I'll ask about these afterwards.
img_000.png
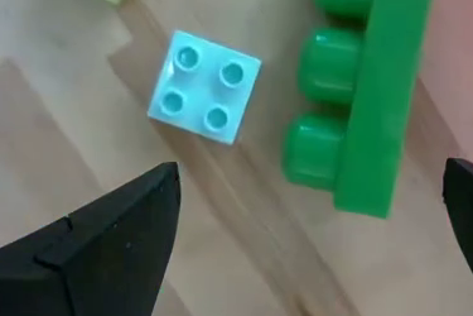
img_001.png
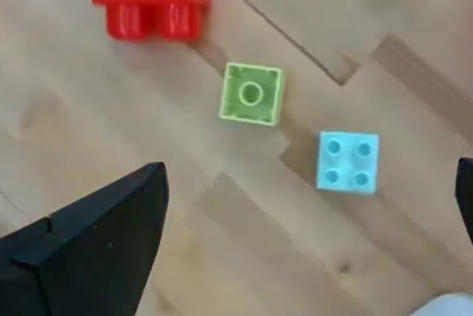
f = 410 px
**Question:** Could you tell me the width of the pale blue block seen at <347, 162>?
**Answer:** 33 millimetres

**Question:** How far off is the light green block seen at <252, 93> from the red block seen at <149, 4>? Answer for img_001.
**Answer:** 78 millimetres

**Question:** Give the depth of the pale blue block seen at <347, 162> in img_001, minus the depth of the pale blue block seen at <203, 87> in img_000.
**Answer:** 82 millimetres

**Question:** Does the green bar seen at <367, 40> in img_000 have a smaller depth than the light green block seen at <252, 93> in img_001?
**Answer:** Yes

